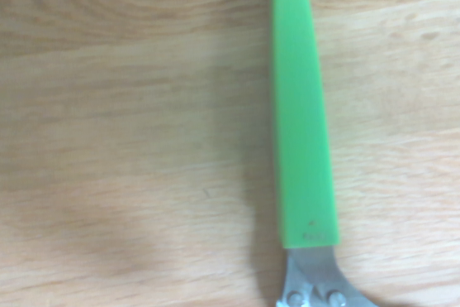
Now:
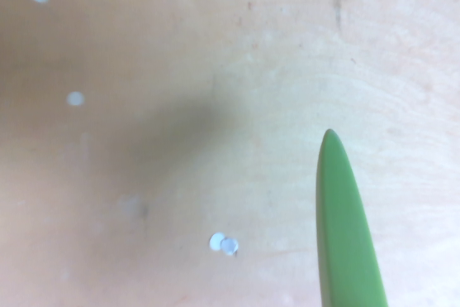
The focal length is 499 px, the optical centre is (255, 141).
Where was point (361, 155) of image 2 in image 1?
out of view
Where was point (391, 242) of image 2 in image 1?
out of view
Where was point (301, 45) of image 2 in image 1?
out of view
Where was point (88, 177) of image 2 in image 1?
out of view
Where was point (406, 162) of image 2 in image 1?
out of view
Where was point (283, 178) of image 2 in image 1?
out of view
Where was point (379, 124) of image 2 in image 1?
out of view
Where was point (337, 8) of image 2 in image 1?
out of view
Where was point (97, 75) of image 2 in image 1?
out of view
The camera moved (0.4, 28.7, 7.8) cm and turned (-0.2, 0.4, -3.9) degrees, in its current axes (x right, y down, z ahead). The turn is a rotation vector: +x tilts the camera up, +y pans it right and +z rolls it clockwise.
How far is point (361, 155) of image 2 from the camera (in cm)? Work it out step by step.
In image 1: out of view, so can't triangulate
Estimated depth ≈ 27.1 cm
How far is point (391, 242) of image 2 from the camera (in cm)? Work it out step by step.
In image 1: out of view, so can't triangulate
Estimated depth ≈ 27.5 cm
